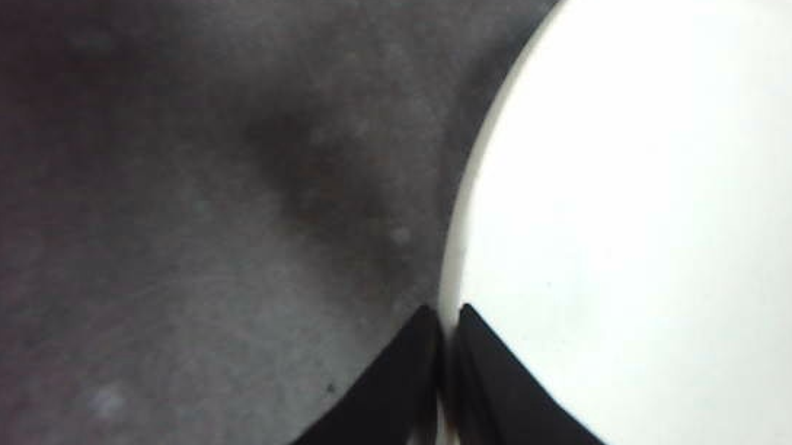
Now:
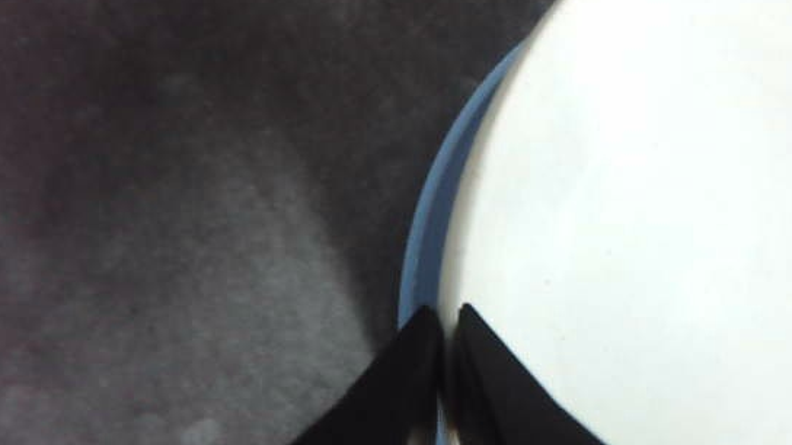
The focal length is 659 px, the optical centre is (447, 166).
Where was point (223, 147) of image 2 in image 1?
[417, 86]
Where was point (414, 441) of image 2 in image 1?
on the gripper
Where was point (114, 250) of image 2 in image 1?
[363, 129]
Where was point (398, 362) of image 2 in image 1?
on the gripper
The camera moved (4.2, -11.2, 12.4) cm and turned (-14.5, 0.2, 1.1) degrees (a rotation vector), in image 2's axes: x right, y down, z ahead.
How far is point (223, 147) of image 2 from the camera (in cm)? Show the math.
In image 1: (417, 86)
Lens distortion: small
Without the rotation = (417, 86) rotated by (14.5, -0.2, -1.1) degrees = (409, -92)
Disparity in y = -92 - 147 = -239 px
Pixels from centre = -92 - 166 = -258 px
Depth = (focal length * move down - pixels from centre * move ahead) / disparity = (659 * (-11.2) - (-258) * 12.4) / (-239) = (-7380.8 - (-3199.2)) / (-239) = -4181.6 / (-239) = 17.5 cm
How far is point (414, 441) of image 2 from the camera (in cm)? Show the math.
In image 1: it moves with the camera, so can't triangulate
Estimated depth ~ 9.0 cm
